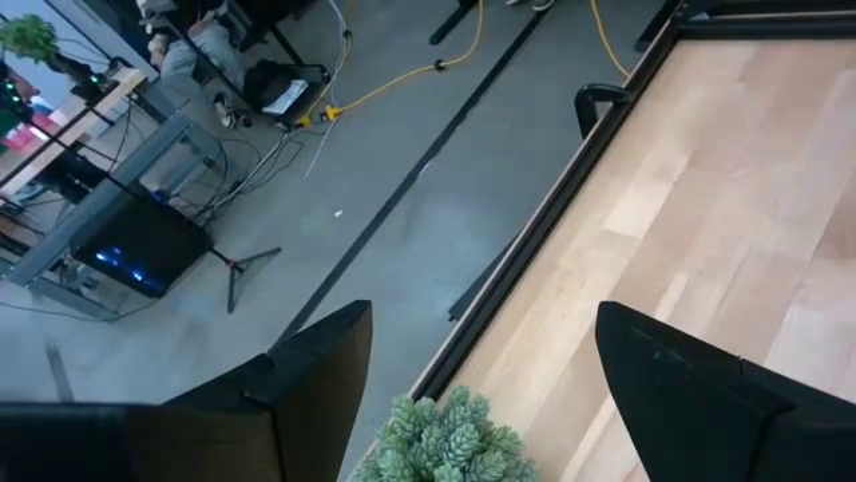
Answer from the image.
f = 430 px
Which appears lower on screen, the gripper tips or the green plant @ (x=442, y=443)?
the green plant @ (x=442, y=443)

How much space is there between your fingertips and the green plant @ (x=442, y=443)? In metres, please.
0.240 metres

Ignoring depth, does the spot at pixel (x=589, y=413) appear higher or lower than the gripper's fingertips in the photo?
lower

